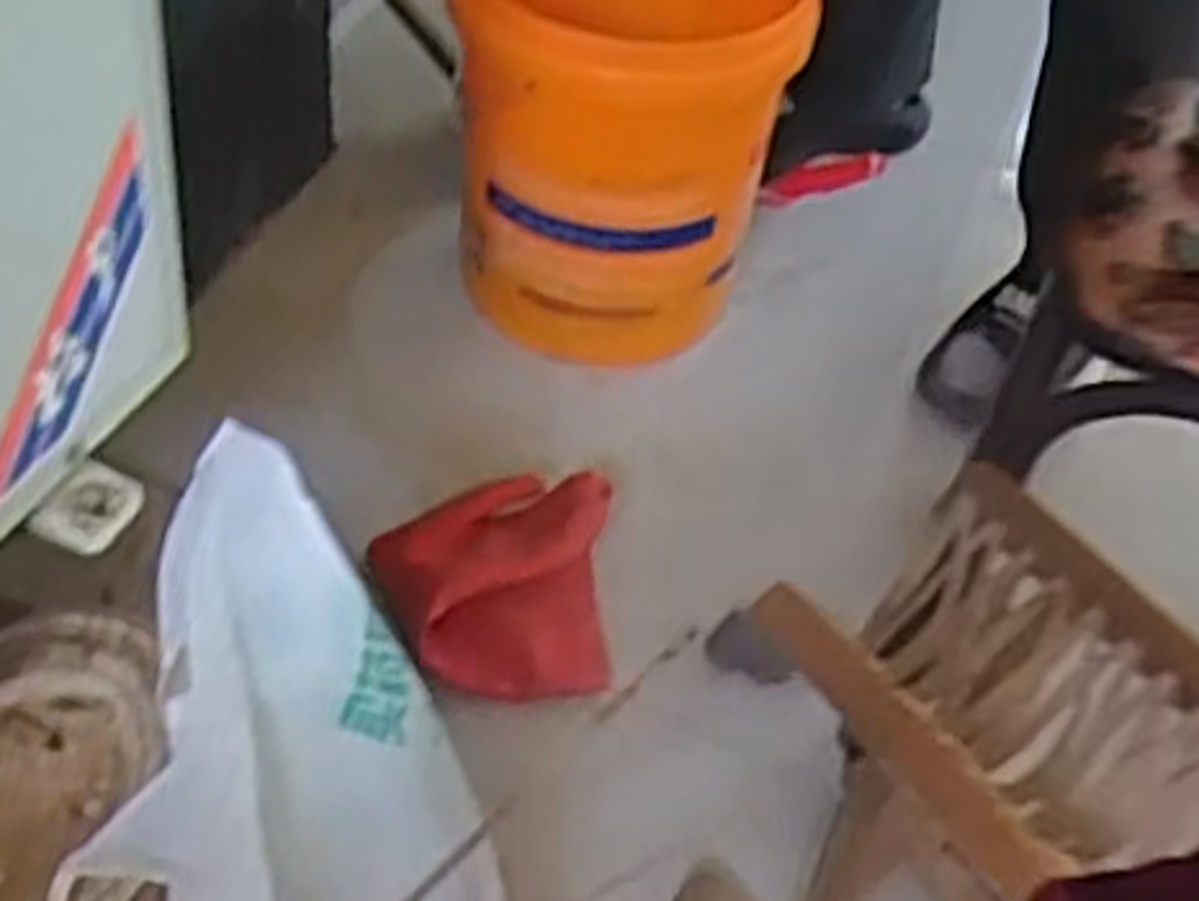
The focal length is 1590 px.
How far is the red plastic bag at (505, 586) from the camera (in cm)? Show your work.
Edge pixels: (371, 585), (597, 585)
True span: about 17.2 cm
Apparent span = 597 - 371 = 226 px
Depth = focal length * true span / apparent span = 1590 * 17.2 / 226 = 121.0 cm
